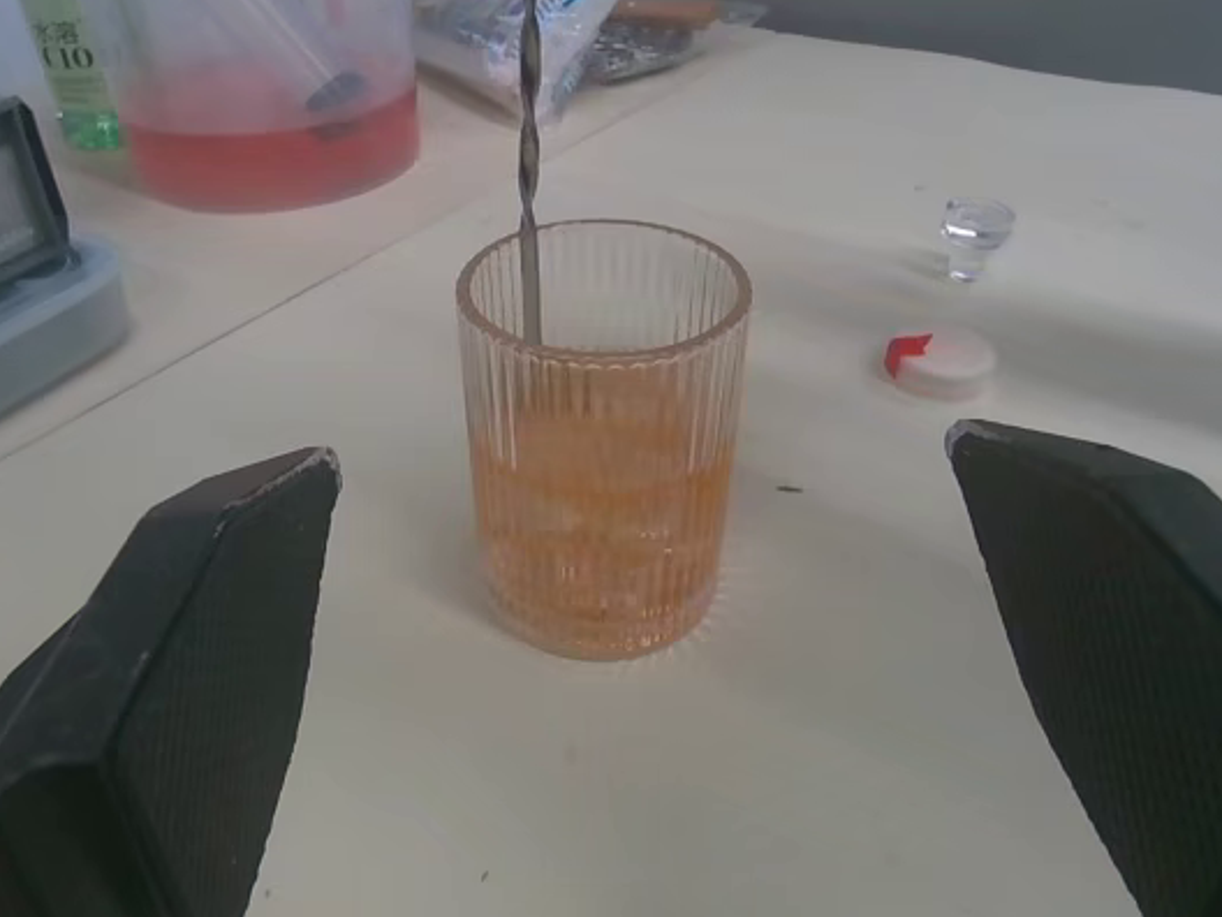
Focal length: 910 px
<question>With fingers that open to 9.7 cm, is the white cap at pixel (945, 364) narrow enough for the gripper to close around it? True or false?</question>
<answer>true</answer>
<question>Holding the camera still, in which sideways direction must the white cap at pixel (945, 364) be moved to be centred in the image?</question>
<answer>left</answer>
